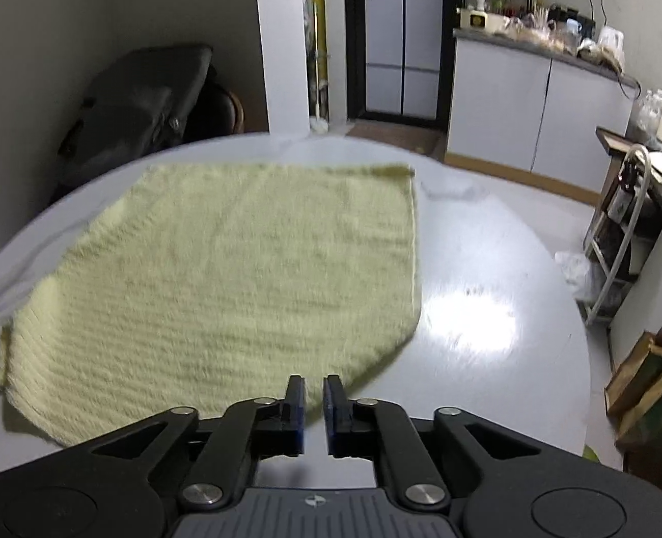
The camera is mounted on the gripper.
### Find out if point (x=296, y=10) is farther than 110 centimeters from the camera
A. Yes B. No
B

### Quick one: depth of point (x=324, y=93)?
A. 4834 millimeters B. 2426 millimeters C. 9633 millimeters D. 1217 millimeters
B

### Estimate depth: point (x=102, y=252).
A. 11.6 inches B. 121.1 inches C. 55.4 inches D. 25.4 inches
A

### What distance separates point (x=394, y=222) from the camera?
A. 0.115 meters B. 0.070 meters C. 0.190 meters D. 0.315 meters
D

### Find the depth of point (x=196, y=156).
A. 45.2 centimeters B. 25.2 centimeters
A

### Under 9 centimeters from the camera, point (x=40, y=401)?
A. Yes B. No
B

